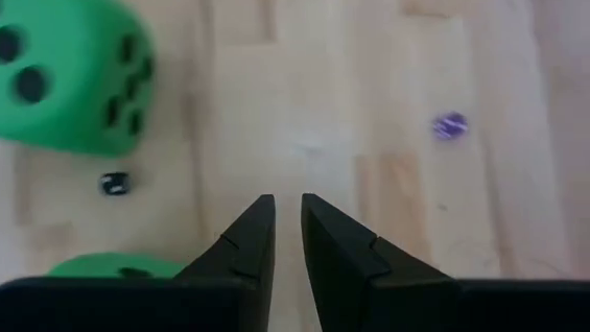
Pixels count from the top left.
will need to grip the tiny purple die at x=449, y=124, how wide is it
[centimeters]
2.1 centimeters
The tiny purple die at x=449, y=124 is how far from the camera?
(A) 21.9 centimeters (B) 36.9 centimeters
(A) 21.9 centimeters
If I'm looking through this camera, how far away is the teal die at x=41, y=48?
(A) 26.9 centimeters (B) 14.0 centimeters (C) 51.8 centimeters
(B) 14.0 centimeters
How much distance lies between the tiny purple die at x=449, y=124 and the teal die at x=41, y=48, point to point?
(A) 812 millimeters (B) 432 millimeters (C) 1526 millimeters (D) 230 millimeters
(D) 230 millimeters
